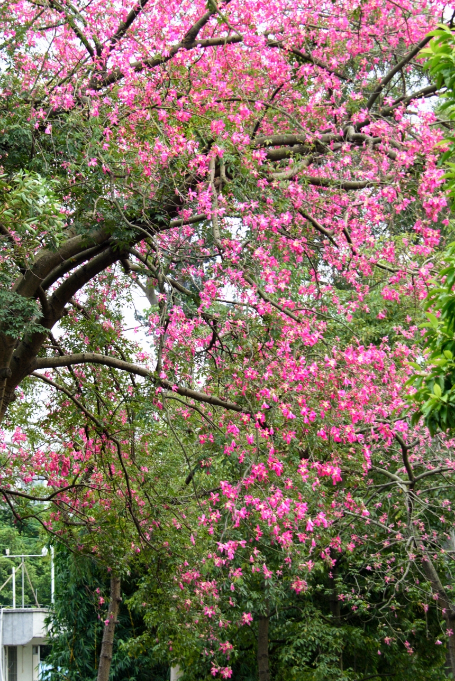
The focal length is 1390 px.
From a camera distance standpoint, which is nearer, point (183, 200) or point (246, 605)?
point (183, 200)

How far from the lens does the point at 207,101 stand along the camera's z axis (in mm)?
14429

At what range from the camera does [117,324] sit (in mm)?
17981

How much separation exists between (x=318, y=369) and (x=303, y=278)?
99 cm

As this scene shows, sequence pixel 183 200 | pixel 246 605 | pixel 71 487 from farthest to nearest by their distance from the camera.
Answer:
pixel 246 605
pixel 71 487
pixel 183 200

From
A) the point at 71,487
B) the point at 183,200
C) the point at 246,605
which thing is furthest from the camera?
the point at 246,605

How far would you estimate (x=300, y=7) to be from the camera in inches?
603

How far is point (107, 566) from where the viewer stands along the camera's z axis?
20384 millimetres

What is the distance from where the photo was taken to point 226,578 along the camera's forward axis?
2296cm

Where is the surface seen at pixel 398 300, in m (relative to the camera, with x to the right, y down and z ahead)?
(2.10, -0.50, 17.22)

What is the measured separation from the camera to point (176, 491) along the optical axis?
66.8 ft

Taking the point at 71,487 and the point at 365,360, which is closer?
the point at 365,360

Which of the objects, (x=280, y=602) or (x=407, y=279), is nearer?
(x=407, y=279)

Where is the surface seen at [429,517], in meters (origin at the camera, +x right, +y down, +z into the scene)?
(3.42, 3.01, 23.88)

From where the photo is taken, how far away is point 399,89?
1542 cm

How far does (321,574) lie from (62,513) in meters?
9.47

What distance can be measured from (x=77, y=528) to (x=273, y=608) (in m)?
9.07

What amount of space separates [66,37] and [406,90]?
381 centimetres

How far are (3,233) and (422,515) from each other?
37.6ft

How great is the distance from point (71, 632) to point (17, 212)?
26582 mm

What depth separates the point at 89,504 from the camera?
19415 millimetres

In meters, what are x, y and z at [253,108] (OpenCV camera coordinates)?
(0.28, -2.53, 15.07)

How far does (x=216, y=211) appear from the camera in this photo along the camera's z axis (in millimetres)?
13910
